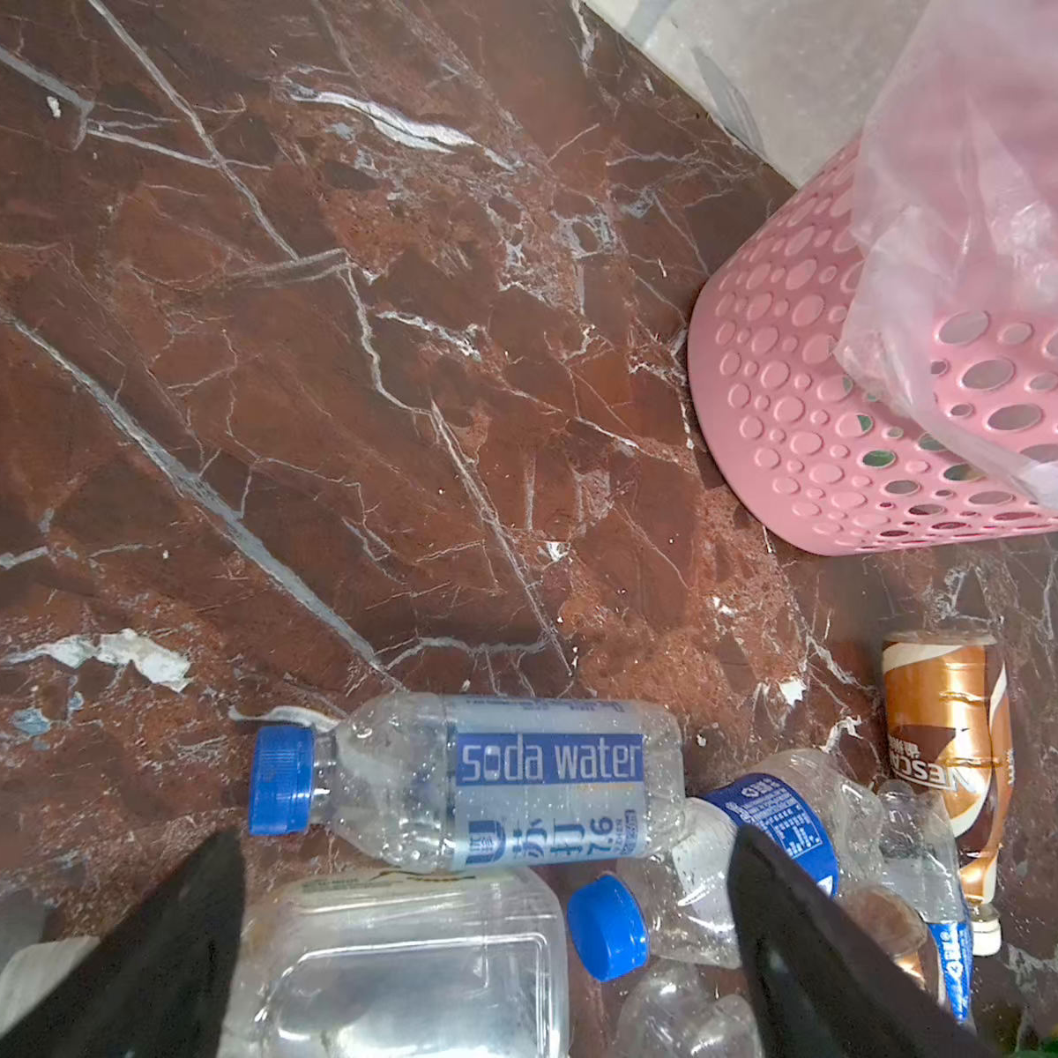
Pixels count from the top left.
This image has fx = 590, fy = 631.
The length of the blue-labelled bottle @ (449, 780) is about 15.6 centimeters.
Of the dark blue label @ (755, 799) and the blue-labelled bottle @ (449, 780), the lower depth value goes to the blue-labelled bottle.
